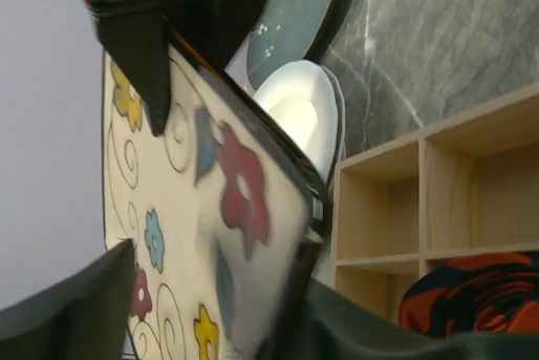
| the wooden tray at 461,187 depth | 25.5 cm. |
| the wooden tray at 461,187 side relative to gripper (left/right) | Right. |
